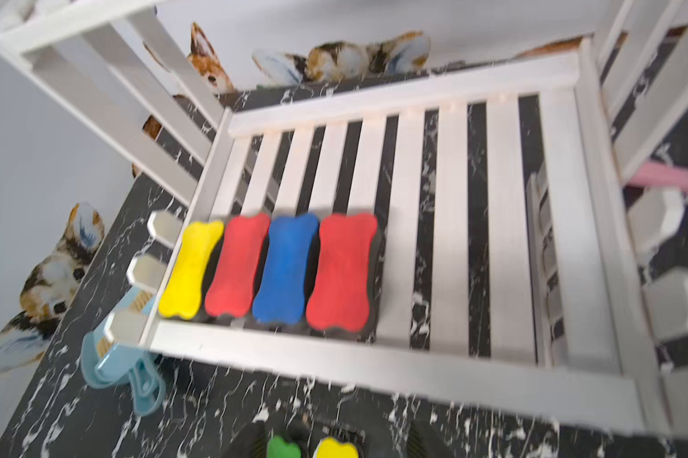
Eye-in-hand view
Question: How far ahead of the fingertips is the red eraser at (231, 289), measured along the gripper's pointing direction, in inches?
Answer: 4.4 in.

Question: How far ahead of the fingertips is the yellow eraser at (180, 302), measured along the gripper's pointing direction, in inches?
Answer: 4.5 in.

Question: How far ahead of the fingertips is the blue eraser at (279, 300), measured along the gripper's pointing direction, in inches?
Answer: 3.7 in.

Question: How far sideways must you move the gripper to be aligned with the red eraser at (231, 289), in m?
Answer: That's 0.072 m to the left.

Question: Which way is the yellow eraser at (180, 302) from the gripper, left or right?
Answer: Confirmed: left.

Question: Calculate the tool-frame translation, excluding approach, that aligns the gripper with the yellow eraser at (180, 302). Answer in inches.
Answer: Shift 4.4 in to the left and 1.2 in down.

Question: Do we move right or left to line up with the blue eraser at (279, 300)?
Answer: For the blue eraser at (279, 300), it's left.

